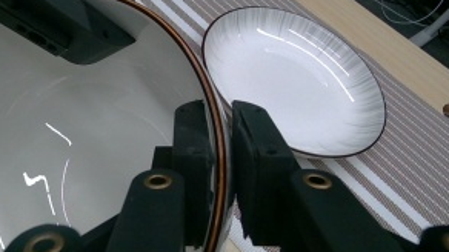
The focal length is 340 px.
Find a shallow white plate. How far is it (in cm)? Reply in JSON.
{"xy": [283, 66], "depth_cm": 34.8}
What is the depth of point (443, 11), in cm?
175.0
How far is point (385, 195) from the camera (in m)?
0.289
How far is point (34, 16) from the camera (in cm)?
10.3
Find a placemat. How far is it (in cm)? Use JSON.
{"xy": [428, 180], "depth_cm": 31.2}
